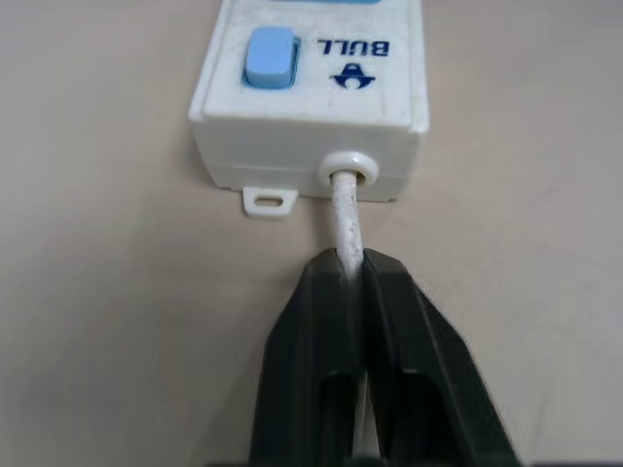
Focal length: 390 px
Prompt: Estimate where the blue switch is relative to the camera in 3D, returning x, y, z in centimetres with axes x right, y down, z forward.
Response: -1.0, -4.7, 9.7

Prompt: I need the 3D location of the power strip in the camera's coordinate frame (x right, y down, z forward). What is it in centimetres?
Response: 0.0, -3.6, 9.6

